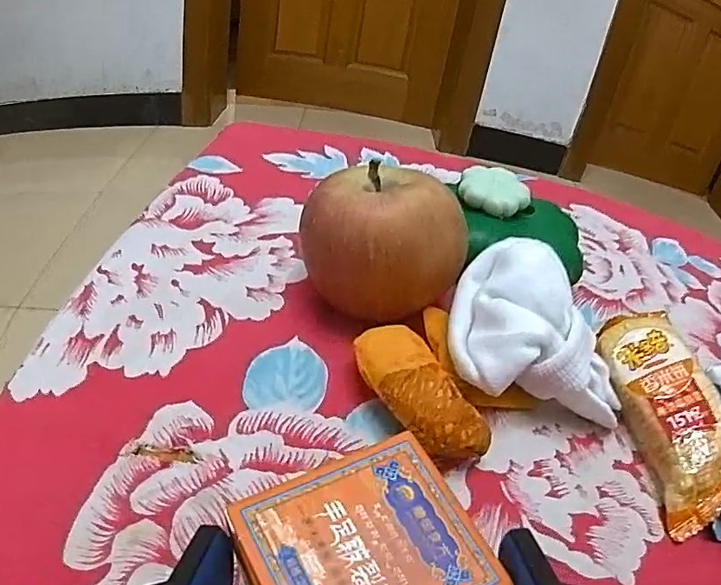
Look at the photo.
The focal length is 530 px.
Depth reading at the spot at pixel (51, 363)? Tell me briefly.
The spot at pixel (51, 363) sits about 190mm away.
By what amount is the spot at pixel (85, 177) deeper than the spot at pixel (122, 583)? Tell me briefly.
1313mm.
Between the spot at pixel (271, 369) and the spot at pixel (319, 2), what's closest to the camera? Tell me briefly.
Should be the spot at pixel (271, 369).
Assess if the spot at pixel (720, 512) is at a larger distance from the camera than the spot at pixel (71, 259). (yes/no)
no
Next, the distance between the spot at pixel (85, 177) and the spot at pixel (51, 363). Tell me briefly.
1487mm
